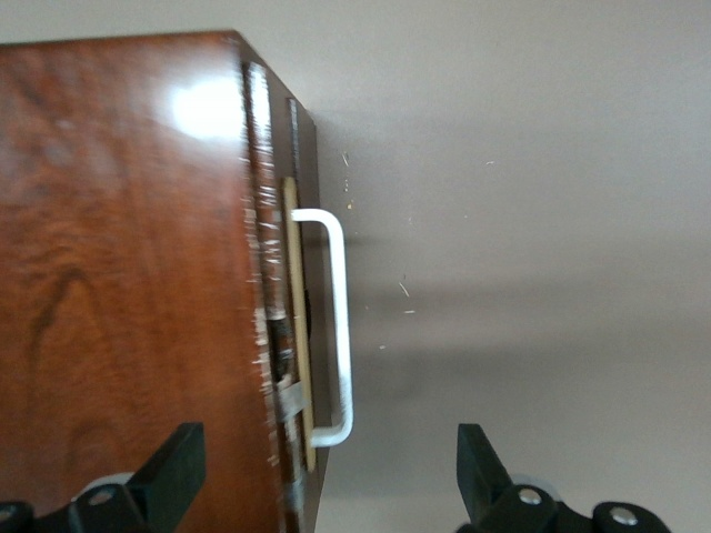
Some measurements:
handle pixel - x=340, y=327
